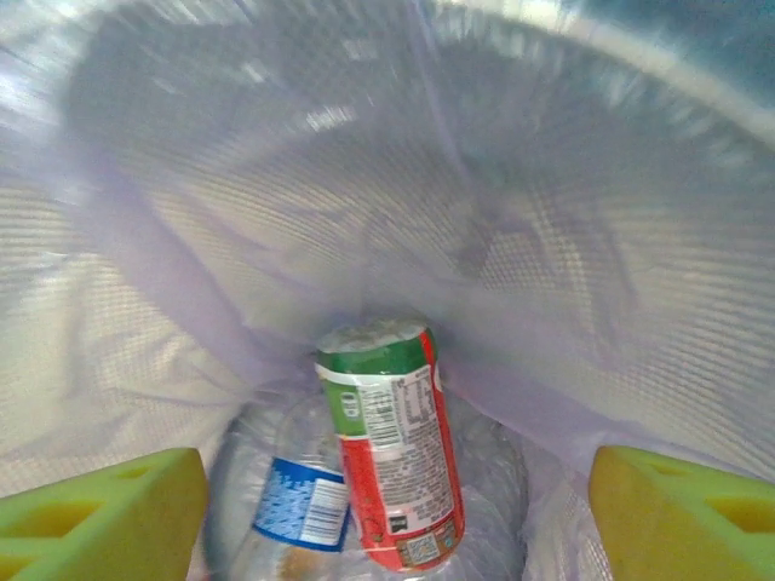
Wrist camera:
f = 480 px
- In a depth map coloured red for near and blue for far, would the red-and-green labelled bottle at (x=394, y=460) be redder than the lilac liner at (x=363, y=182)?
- no
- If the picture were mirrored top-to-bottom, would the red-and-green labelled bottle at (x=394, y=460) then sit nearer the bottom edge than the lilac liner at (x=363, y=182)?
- no
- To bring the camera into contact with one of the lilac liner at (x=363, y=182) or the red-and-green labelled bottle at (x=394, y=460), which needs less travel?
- the lilac liner
